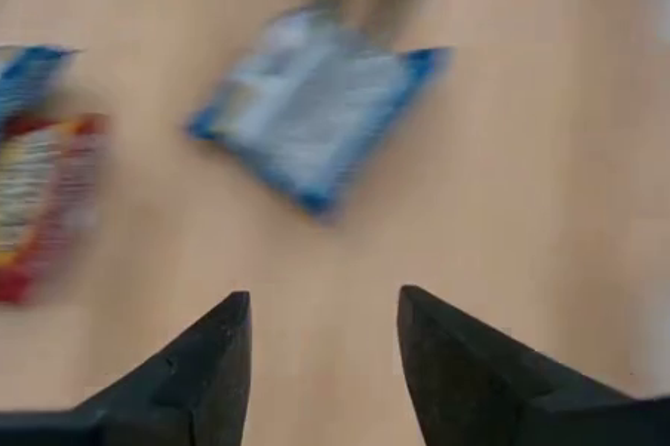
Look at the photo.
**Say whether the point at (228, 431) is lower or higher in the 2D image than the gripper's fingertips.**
lower

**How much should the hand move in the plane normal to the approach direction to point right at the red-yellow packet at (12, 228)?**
left 15.2 cm, down 3.1 cm

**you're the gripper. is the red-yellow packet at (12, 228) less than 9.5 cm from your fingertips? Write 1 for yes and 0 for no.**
0

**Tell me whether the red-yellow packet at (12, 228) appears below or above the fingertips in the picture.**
above

